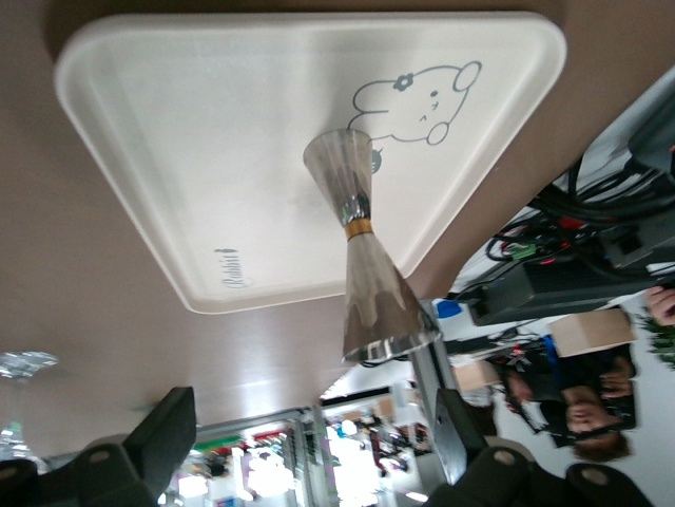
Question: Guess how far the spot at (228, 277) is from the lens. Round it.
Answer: About 36 cm.

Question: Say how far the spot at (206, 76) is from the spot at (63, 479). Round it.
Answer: Around 15 cm.

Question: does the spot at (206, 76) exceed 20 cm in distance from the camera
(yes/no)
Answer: no

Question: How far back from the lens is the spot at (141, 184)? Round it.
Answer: I'd estimate 22 cm.

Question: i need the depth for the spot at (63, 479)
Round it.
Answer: Estimated at 10 cm.

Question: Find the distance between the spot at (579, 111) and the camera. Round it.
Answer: About 25 cm from the camera.

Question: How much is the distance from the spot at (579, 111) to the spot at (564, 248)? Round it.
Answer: It's about 21 cm.

